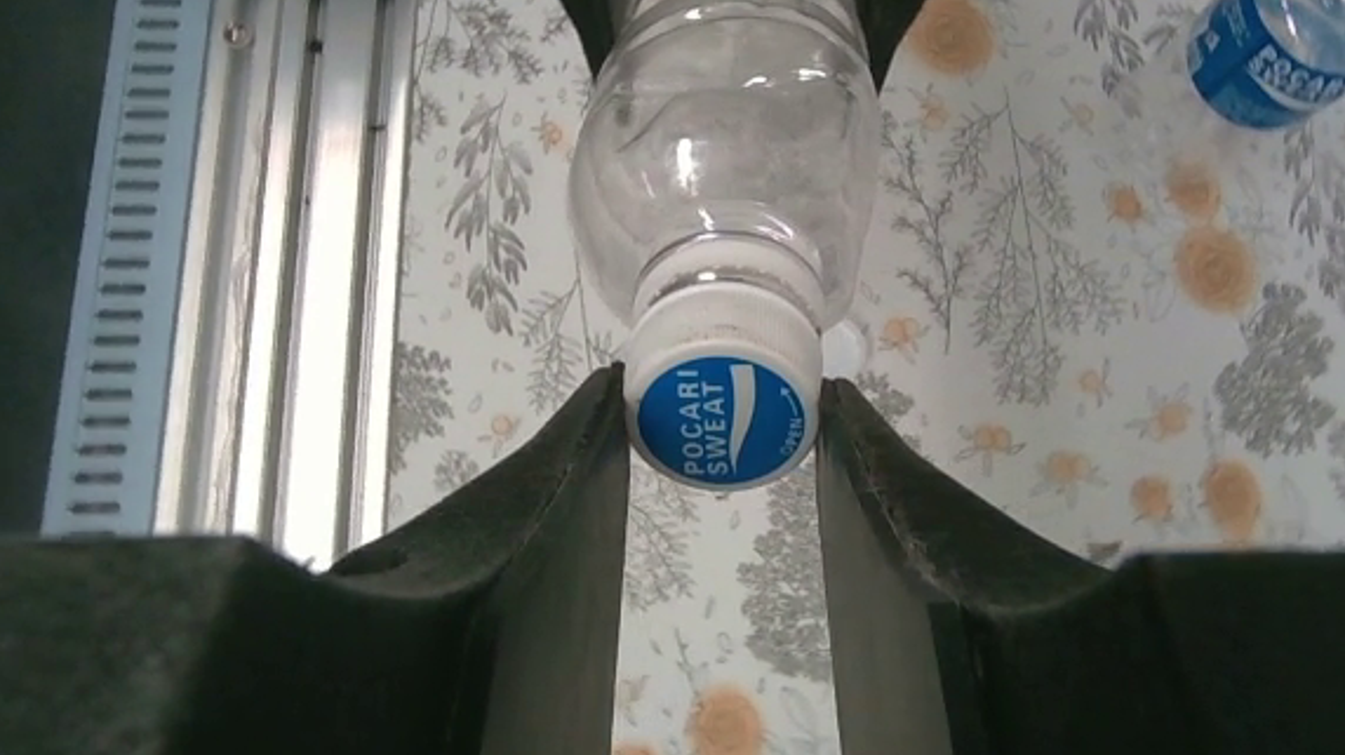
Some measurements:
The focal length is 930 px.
To fit around the small white cap at x=720, y=351, the fingers should spread 3 cm.
Ranking the round blue printed screw cap at x=720, y=419 and the blue-labelled bottle at x=1310, y=19 by depth, the farther comes out as the blue-labelled bottle.
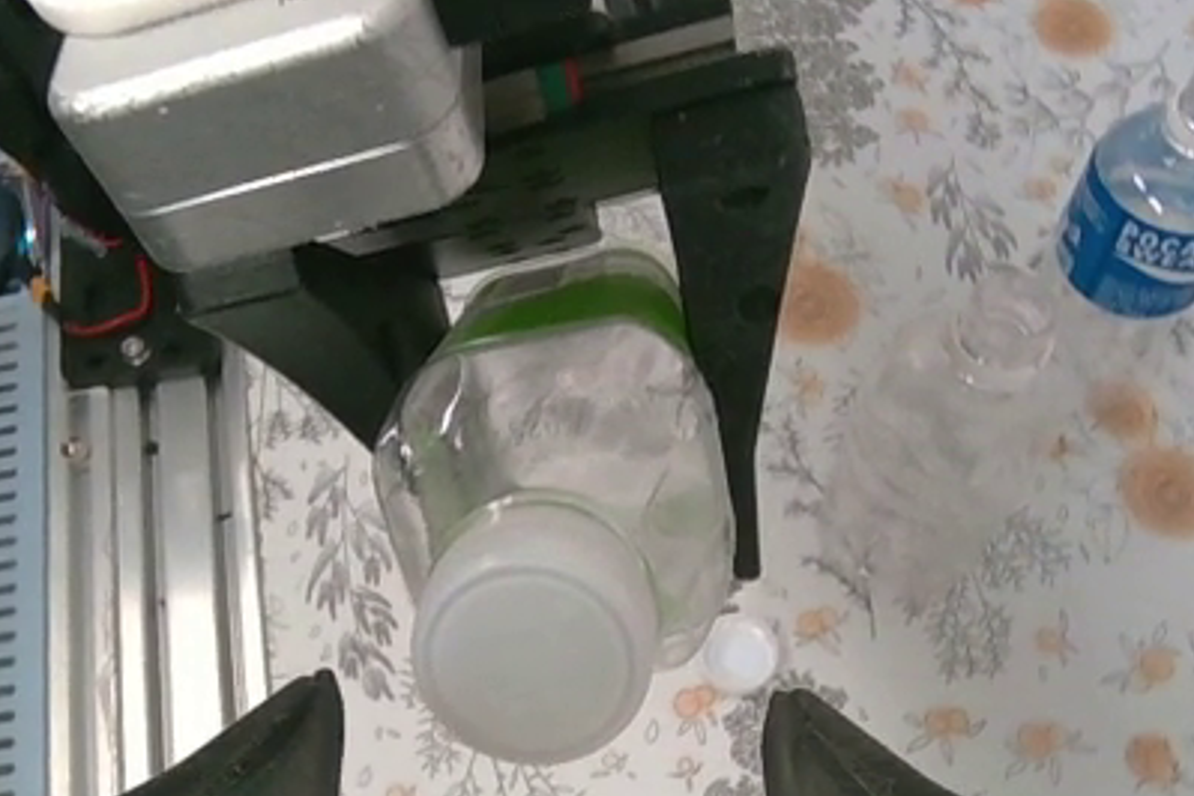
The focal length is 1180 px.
To fit around the cap at x=537, y=632, the fingers should spread 3 cm.
Ranking the cap at x=537, y=632 and the blue bottle at x=1174, y=190 by depth, the farther comes out as the blue bottle.
